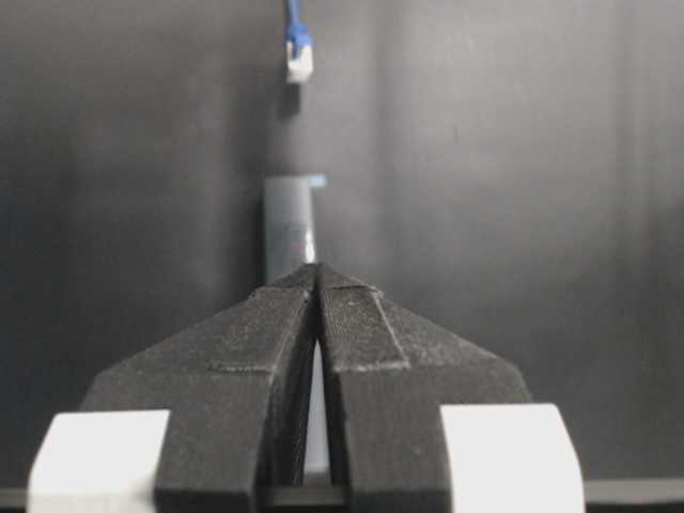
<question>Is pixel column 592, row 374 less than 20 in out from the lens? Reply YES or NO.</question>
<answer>YES.</answer>
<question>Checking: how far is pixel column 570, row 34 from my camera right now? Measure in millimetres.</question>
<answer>301</answer>
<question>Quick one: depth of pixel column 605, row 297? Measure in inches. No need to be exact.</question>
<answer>11</answer>
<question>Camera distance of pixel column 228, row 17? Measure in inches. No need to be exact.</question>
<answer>11</answer>
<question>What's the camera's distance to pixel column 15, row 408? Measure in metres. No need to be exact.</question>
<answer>0.27</answer>
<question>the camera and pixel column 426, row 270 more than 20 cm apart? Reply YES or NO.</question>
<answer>YES.</answer>
